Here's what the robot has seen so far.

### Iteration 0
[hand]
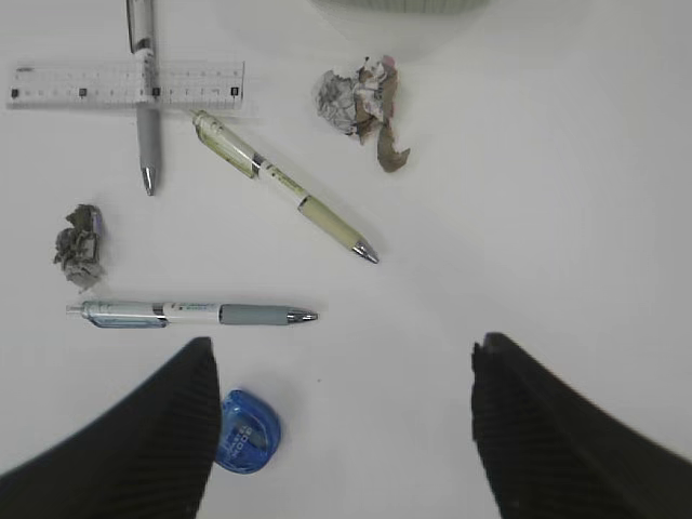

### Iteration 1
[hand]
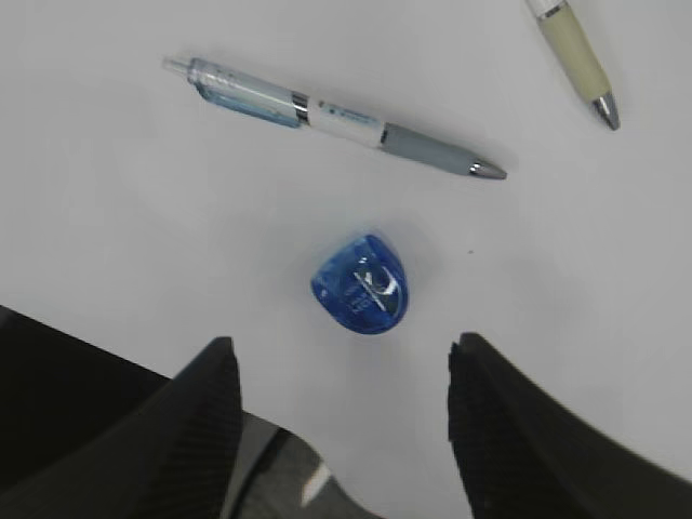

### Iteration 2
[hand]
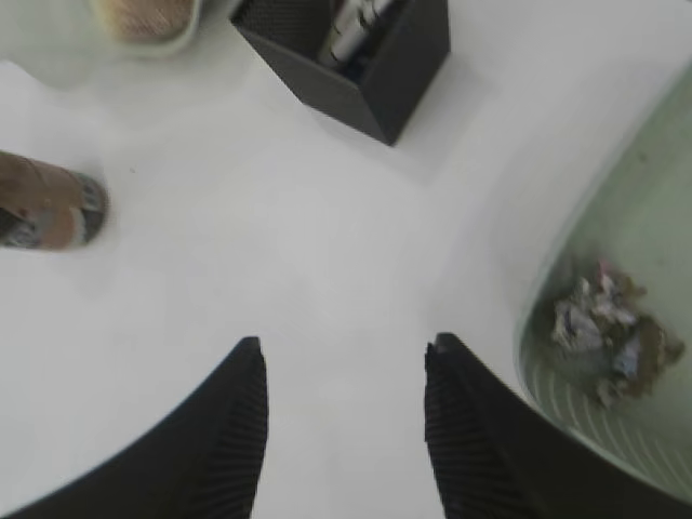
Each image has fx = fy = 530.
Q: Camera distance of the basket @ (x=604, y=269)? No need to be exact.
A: approx. 27 centimetres
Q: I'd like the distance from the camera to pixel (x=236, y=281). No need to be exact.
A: approx. 34 centimetres
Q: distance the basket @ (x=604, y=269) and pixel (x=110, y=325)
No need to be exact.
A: approx. 31 centimetres
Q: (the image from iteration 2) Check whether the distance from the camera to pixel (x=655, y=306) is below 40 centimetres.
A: yep
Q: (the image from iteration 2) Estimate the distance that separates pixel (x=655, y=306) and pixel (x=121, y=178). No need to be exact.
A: approx. 34 centimetres
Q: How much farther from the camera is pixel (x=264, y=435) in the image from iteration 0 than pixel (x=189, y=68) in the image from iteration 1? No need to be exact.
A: 7 centimetres
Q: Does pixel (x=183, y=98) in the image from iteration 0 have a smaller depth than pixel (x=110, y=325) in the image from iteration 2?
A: yep
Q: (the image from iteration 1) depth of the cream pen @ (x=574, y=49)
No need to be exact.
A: approx. 21 centimetres
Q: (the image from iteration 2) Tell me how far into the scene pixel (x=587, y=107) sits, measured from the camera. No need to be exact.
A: approx. 31 centimetres
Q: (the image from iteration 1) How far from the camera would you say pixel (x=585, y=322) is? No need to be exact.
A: approx. 25 centimetres
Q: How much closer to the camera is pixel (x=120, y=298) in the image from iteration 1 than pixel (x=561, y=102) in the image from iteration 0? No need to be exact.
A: 4 centimetres
